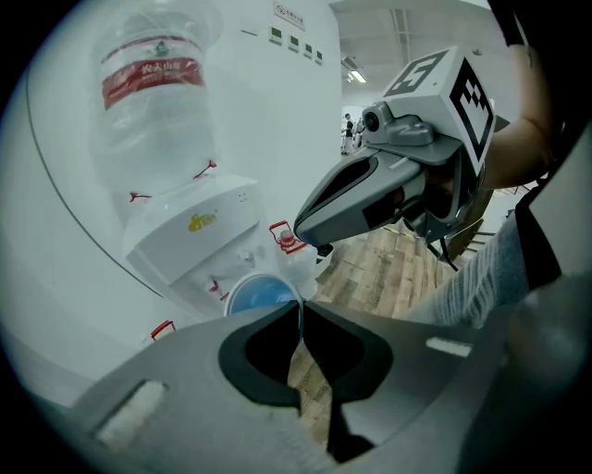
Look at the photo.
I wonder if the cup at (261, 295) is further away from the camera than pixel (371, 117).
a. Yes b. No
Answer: a. Yes
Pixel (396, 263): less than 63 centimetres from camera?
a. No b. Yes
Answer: a. No
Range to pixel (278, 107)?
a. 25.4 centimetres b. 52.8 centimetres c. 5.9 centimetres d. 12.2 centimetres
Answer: b. 52.8 centimetres
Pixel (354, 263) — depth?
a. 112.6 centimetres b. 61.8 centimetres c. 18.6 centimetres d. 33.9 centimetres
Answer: a. 112.6 centimetres
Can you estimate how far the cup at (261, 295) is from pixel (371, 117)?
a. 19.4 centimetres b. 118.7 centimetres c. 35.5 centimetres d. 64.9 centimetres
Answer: a. 19.4 centimetres
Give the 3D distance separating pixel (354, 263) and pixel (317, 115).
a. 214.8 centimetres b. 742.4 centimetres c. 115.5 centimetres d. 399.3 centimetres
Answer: c. 115.5 centimetres
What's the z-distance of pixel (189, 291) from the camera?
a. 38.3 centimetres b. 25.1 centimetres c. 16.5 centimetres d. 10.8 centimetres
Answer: b. 25.1 centimetres
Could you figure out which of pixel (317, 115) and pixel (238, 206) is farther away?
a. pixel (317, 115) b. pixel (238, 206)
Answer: a. pixel (317, 115)
